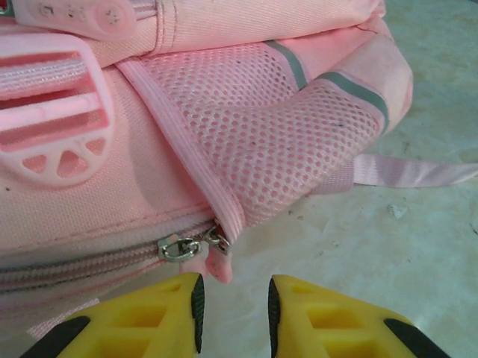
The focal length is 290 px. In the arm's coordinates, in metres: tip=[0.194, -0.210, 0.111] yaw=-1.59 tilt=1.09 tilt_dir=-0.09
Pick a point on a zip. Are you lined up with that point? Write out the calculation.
Zip: at (181, 246)
Where the gripper would land if lowered vertically: (221, 335)
Offset right in the picture: about -0.021 m
Offset up in the picture: about 0.015 m
Picture right, in the arm's axes = (cos(yaw), sin(yaw)) = (cos(-1.59), sin(-1.59)) = (-0.019, -1.000)
Picture up, in the arm's axes = (-sin(yaw), cos(yaw)) = (1.000, -0.019)
Move = offset right * picture right + offset up * picture up = -0.021 * (-0.019, -1.000) + 0.015 * (1.000, -0.019) = (0.015, 0.021) m
Goal = tip + move = (0.194, -0.210) + (0.015, 0.021) = (0.209, -0.189) m
Distance to move = sqrt(0.015^2 + 0.021^2) = 0.026 m
Lined up (within 0.02 m)? 0.026 >= 0.02, so no
